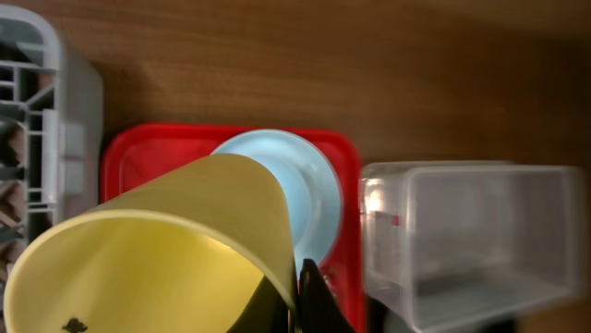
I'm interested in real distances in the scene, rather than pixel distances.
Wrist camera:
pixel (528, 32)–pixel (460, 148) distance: 266 mm.
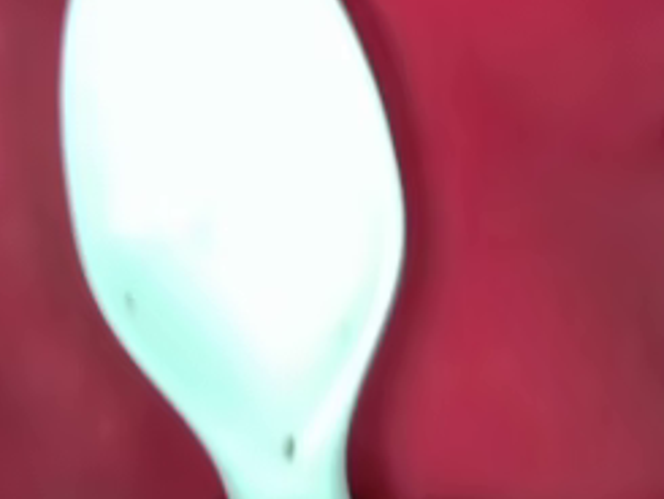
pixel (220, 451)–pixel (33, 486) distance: 25 mm.
